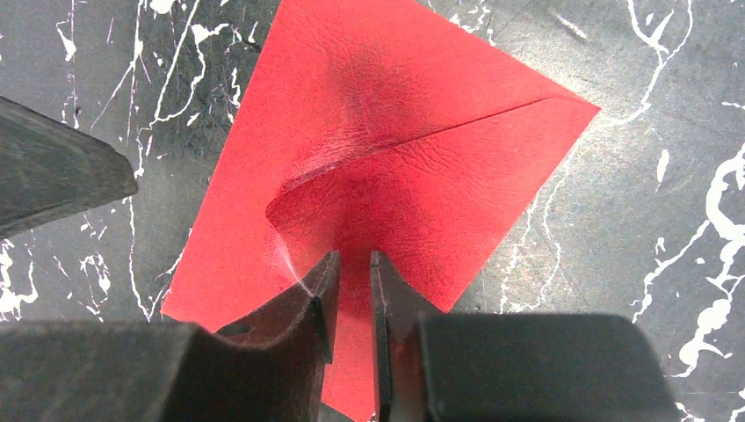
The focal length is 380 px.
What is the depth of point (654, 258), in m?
0.14
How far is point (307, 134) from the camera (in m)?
0.14
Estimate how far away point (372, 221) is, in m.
0.15
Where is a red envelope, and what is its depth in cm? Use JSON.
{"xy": [401, 138], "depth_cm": 13.7}
